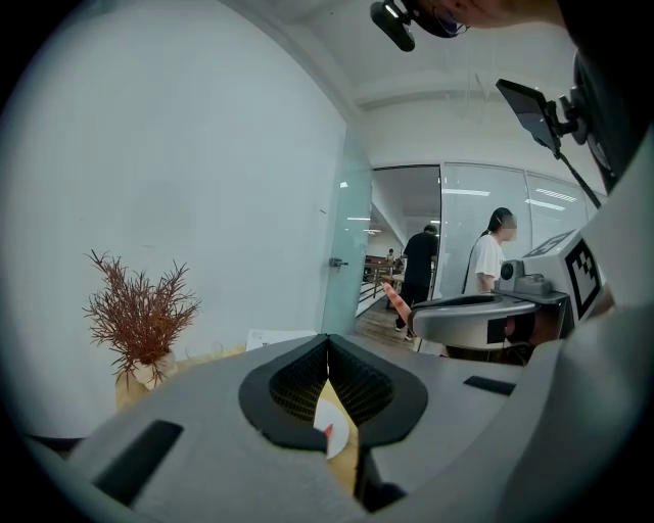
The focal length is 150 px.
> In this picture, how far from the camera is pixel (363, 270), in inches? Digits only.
72.5
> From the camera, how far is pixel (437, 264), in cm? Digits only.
146.1
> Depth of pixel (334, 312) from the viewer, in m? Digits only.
1.353
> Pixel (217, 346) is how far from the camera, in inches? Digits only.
11.3
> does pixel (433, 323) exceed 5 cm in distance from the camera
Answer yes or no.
yes
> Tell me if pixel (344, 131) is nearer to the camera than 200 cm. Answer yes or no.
yes
